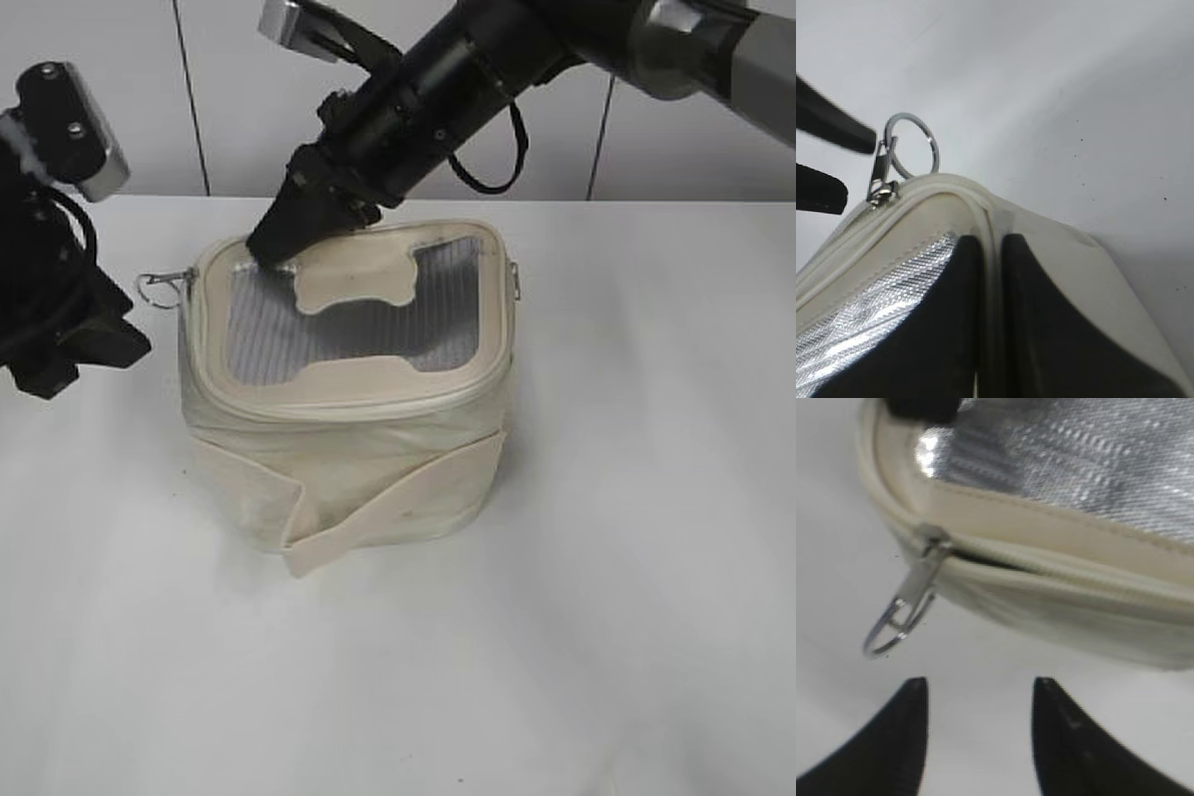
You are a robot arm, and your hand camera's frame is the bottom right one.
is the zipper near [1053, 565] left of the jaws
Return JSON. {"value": false}
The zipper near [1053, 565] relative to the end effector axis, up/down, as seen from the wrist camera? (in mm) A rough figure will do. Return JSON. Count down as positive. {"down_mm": -43}
